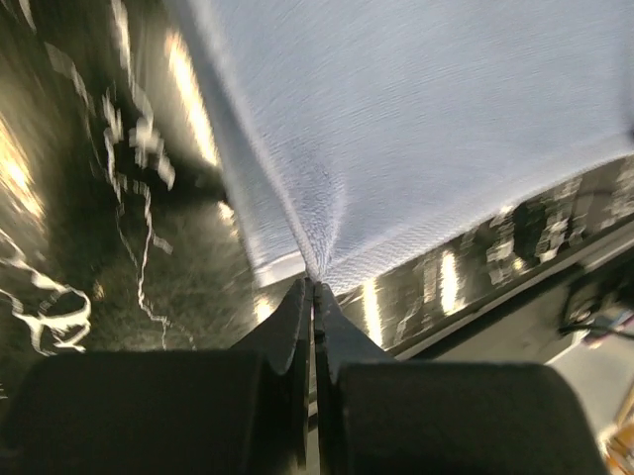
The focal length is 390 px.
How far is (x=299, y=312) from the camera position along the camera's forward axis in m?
0.106

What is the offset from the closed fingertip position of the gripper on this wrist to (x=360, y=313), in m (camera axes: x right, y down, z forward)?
(0.030, 0.029, 0.109)

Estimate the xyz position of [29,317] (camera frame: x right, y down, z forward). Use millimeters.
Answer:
(-122, 32, 161)

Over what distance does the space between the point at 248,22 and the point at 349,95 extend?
57mm

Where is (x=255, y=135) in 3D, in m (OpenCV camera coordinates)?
(-0.028, -0.047, 0.172)

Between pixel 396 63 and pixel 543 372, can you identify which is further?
pixel 396 63

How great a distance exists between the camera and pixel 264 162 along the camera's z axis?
18.0 centimetres

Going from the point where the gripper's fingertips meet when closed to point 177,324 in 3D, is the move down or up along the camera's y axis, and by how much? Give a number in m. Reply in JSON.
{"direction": "down", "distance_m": 0.023}

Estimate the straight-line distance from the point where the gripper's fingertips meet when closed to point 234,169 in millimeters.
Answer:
68

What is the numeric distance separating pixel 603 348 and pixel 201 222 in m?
0.576

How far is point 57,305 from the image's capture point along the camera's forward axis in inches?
6.46

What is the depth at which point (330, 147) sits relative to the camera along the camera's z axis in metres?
0.194

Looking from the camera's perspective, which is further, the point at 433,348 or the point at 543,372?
the point at 433,348

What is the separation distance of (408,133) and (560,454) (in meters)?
0.199

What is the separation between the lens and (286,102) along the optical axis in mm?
172

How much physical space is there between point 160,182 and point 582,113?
10.42 inches

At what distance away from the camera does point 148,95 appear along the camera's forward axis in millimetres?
146

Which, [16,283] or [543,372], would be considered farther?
[16,283]

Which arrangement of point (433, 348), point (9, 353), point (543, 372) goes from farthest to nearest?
point (433, 348) > point (9, 353) > point (543, 372)

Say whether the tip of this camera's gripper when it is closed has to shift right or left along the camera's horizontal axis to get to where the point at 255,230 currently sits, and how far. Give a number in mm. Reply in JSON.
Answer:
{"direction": "left", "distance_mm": 30}

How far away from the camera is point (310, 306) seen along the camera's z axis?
4.43 inches

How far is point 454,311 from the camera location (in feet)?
1.023

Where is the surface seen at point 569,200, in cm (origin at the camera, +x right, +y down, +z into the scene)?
(21.0, -3.4, 32.1)

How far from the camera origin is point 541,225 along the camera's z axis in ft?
1.038

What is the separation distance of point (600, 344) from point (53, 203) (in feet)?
1.991

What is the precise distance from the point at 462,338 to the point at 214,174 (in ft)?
0.865

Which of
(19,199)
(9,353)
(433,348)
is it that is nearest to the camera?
(19,199)
